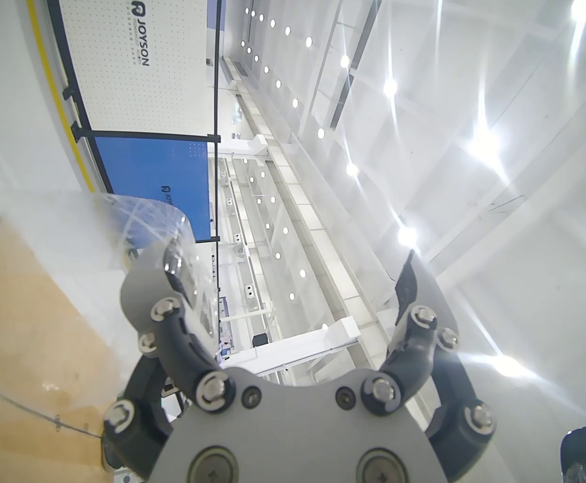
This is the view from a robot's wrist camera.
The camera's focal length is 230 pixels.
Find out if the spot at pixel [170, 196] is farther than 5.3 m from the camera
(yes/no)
No
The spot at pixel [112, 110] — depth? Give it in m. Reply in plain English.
I'd say 1.76 m.
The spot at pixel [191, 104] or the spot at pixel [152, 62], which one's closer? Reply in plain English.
The spot at pixel [152, 62], by the look of it.
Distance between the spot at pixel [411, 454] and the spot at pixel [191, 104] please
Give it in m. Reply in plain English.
That's roughly 2.41 m.
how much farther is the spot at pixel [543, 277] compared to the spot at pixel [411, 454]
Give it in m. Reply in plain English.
About 2.66 m.
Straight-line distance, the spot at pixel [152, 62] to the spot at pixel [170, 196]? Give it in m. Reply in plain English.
I get 1.25 m.
